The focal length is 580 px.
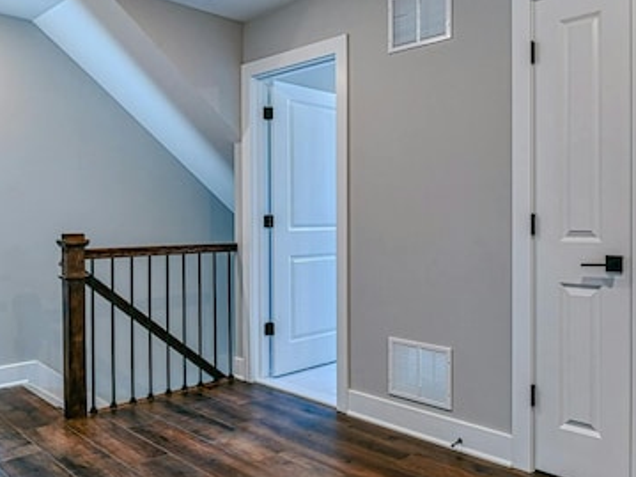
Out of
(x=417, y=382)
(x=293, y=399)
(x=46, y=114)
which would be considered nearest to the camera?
(x=417, y=382)

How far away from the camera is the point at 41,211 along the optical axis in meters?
4.37

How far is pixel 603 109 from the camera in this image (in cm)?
214

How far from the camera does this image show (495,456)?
8.36 feet

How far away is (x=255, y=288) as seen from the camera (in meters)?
4.02

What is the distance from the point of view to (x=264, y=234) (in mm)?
4035

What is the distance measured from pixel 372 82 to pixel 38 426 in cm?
258

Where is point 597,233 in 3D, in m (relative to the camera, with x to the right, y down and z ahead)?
(1.11, -0.02, 2.17)

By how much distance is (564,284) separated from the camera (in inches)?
90.3

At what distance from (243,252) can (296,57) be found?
53.8 inches

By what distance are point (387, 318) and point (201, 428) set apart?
1.15 metres

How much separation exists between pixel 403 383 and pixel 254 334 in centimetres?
135

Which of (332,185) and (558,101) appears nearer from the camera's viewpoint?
(558,101)

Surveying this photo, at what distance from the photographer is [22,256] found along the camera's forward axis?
4.28 meters

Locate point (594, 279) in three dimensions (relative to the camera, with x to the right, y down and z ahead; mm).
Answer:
(1107, 163, 2194)

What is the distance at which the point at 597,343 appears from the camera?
2189 mm

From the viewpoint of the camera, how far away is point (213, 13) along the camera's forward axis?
384 centimetres

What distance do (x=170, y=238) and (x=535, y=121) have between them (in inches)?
136

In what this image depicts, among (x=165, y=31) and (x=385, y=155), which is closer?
(x=385, y=155)

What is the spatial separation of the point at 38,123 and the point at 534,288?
11.8ft

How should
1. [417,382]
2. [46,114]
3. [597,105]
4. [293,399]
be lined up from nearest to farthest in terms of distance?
[597,105], [417,382], [293,399], [46,114]

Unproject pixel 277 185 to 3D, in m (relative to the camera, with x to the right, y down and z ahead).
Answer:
(-0.26, -0.37, 4.06)

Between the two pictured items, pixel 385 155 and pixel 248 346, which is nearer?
pixel 385 155
